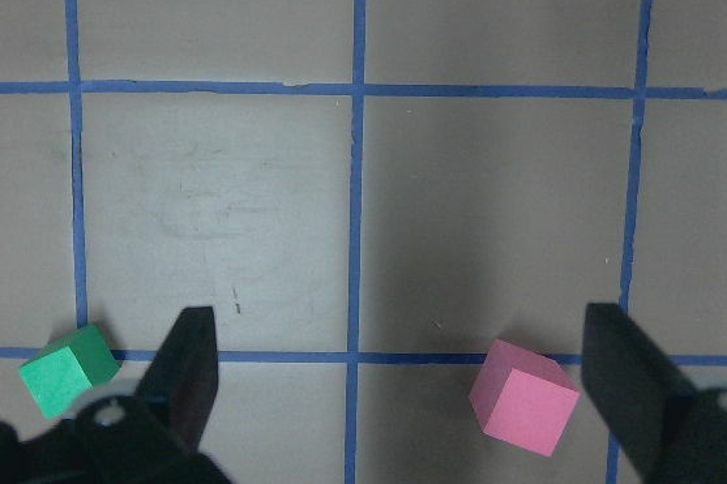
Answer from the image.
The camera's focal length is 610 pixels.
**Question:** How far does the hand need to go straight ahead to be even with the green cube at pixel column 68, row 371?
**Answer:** Roughly 0.287 m.

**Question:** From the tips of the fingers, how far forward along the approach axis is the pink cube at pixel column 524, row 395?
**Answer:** 0.288 m from the fingertips.

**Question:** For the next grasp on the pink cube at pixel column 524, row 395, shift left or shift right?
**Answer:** Hmm, right.

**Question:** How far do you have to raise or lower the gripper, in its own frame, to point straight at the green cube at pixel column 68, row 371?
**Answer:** Should be 0.186 m down.

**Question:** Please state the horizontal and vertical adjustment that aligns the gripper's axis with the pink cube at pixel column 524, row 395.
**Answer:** You'd move 0.115 m right and 0.203 m down.

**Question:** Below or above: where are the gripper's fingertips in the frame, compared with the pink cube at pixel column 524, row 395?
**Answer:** The gripper's fingertips appear above the pink cube at pixel column 524, row 395 in the frame.

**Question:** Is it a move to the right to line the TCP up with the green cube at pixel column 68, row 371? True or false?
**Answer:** False

